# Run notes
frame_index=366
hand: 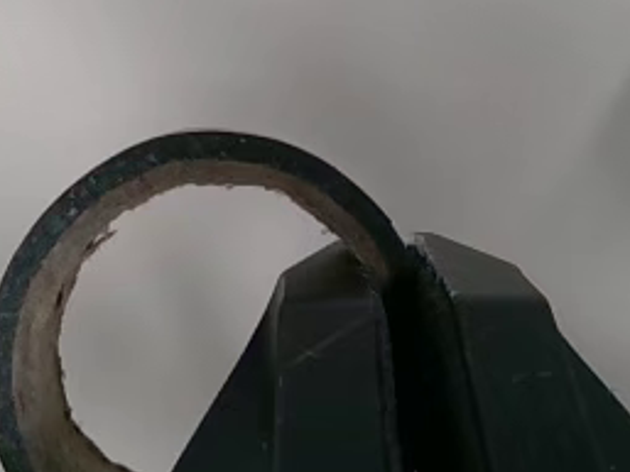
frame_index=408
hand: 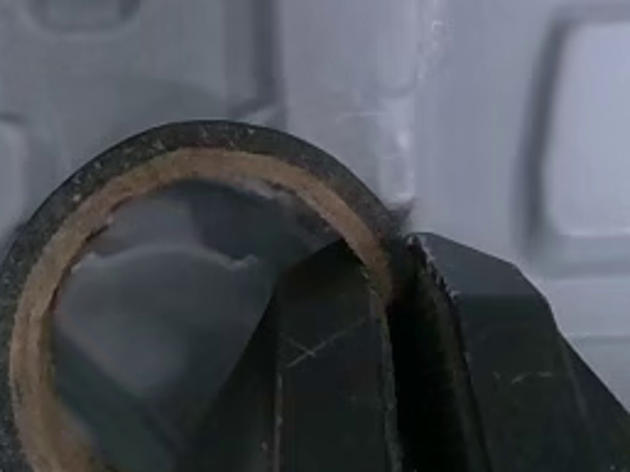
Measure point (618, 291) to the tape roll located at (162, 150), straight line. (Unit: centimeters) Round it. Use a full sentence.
From point (618, 291) to the tape roll located at (162, 150) it is 5 centimeters.

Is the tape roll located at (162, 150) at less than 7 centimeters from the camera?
No

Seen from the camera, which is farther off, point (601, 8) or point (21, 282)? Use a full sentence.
Of the pair point (601, 8) and point (21, 282), the one farther out is point (601, 8).

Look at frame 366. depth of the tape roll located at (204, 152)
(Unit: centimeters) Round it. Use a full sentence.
In camera coordinates, the tape roll located at (204, 152) has a depth of 8 centimeters.

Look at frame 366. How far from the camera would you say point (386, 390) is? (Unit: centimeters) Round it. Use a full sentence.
The photo places point (386, 390) at a depth of 7 centimeters.

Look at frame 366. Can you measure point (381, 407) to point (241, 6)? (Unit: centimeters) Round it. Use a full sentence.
Measured in 3D, the distance from point (381, 407) to point (241, 6) is 10 centimeters.

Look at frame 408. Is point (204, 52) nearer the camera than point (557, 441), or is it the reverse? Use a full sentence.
From the camera's viewpoint, the closer of point (204, 52) and point (557, 441) is point (557, 441).

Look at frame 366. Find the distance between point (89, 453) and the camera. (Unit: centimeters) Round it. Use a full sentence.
Point (89, 453) sits 9 centimeters from the camera.

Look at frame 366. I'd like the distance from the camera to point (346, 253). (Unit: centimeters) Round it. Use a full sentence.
Point (346, 253) has a depth from the camera of 9 centimeters.

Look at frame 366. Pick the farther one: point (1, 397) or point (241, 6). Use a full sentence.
From the camera's viewpoint, the farther of point (1, 397) and point (241, 6) is point (241, 6).

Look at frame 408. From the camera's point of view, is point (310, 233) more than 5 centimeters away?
Yes

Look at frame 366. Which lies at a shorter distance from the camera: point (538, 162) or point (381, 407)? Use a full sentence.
Measured from the camera, the closer of point (538, 162) and point (381, 407) is point (381, 407).

